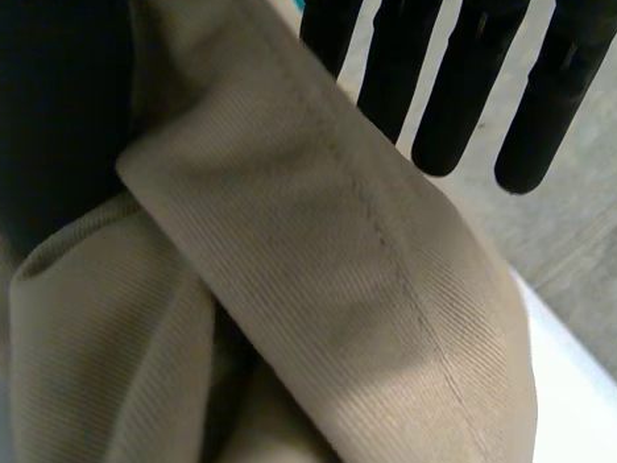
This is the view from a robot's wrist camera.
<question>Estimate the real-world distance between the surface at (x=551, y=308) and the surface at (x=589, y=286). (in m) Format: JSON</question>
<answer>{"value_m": 0.049}</answer>
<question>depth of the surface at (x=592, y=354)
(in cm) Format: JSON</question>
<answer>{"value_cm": 56.8}</answer>
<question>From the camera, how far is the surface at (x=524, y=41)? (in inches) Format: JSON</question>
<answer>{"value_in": 26.9}</answer>
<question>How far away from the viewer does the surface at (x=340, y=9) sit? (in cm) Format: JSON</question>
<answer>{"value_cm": 12.8}</answer>
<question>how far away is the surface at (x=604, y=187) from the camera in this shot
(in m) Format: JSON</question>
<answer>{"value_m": 0.590}</answer>
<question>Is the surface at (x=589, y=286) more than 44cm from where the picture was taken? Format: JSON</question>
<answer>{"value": true}</answer>
